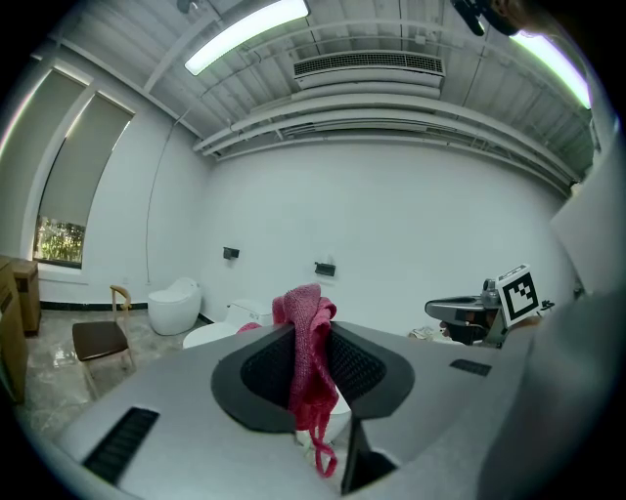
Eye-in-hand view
What distance is point (271, 164) from the camera at, in cm? Just the number.
161.8
Of the pink cloth at (311, 343) and point (357, 154), which is a longer way from the camera?
point (357, 154)
How far away does point (415, 304) sit from the point where this was shot, in cm? Just the number.
99.9
What's the camera depth reading for point (306, 345), in cm? Just the number.
8.7
What's the z-distance of point (286, 265) from the camera, in cm? Just the number.
138.8
Range to point (398, 352), in cm? Just the number.
6.0
What's the straight distance from point (415, 304) over to the pink cloth at (311, 343), in cm? Just the number.
129.3
